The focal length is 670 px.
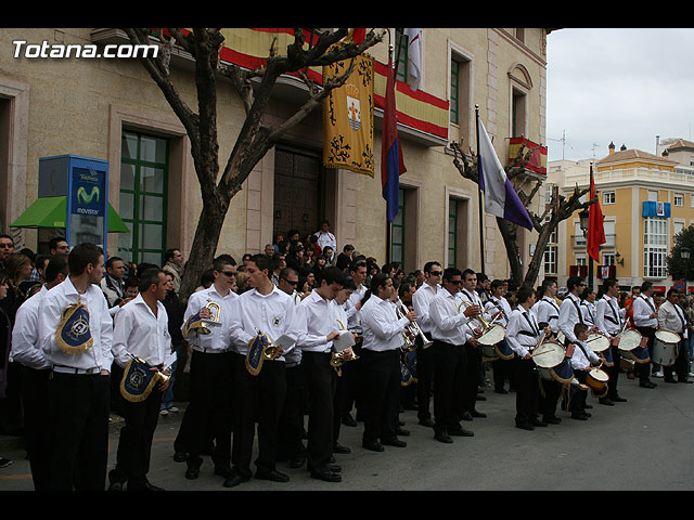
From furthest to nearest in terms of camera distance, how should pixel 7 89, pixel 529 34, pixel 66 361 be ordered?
pixel 529 34
pixel 7 89
pixel 66 361

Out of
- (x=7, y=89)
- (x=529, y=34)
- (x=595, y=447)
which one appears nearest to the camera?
(x=595, y=447)

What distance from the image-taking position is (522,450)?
319 inches

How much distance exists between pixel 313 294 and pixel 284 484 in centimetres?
193

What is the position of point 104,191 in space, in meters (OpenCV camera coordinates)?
(-3.71, -1.05, 10.26)

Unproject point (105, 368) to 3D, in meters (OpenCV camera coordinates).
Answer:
(-1.85, 0.83, 5.13)

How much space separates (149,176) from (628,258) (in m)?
56.7

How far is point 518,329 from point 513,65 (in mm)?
18787

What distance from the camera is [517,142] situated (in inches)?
976

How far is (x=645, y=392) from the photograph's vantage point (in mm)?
13062

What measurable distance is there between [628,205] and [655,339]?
169 feet

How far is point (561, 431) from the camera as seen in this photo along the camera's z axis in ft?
30.5

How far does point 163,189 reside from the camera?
13.6 metres

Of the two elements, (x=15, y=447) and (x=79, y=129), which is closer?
(x=15, y=447)

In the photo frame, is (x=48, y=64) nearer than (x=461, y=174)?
Yes

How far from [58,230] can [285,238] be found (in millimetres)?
6239

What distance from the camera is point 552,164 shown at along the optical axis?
7281 centimetres

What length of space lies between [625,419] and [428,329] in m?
3.58

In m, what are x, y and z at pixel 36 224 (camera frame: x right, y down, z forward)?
(-4.46, -0.51, 9.61)

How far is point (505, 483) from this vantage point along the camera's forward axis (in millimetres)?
6590

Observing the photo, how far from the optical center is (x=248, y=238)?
14.8m

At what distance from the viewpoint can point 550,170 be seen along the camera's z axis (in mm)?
69500

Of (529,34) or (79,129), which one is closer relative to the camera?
(79,129)
